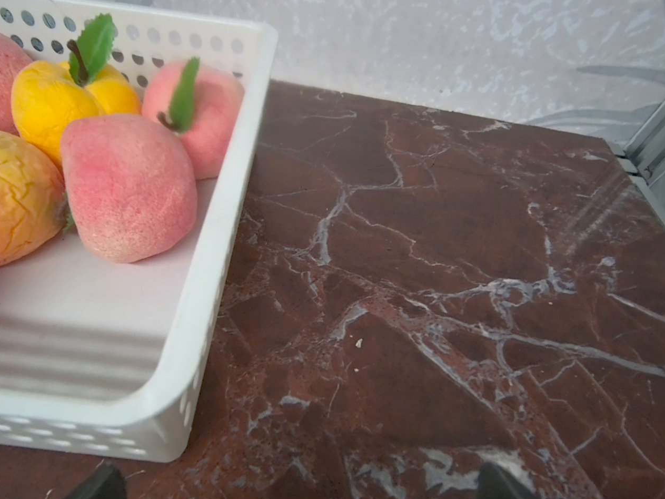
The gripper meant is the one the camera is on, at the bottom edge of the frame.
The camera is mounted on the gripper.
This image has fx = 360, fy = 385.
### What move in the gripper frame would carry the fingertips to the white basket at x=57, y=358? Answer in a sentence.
The fingertips will meet the white basket at x=57, y=358 after a gripper-frame move of 12.0 cm to the left, 2.5 cm down and 7.8 cm forward.

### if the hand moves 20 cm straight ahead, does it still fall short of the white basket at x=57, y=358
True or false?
false

